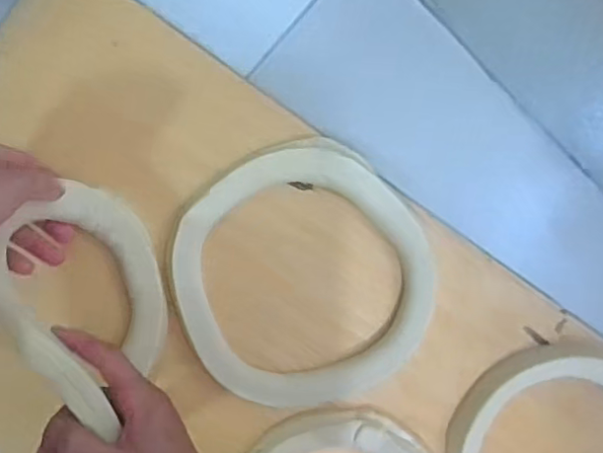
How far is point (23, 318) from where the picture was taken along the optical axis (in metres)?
0.384

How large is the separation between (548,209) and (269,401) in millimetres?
336

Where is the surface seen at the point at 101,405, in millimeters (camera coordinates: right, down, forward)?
(-133, 119, 373)

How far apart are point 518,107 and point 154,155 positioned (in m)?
0.341

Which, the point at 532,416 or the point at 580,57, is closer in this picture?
the point at 580,57

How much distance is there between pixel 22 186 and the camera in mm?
385

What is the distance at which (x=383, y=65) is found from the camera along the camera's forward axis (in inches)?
23.12

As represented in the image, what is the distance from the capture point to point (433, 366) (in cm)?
60.4

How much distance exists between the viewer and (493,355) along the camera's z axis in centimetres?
61.3

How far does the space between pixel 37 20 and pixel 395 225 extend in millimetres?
354

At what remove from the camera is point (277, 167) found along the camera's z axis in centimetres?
53.6

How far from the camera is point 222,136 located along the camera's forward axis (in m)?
0.532

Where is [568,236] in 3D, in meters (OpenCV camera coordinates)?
(0.266, 0.015, 0.647)

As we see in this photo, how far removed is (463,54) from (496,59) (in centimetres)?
2.9

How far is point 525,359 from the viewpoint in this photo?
61.6 centimetres

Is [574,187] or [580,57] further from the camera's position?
[574,187]

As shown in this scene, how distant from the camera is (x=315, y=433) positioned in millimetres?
557

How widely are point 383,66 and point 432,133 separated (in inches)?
3.27

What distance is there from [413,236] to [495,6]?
21.1 cm

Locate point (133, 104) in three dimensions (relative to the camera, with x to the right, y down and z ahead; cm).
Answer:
(-14.8, -10.5, 51.8)

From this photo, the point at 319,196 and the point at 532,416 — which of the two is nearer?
the point at 319,196
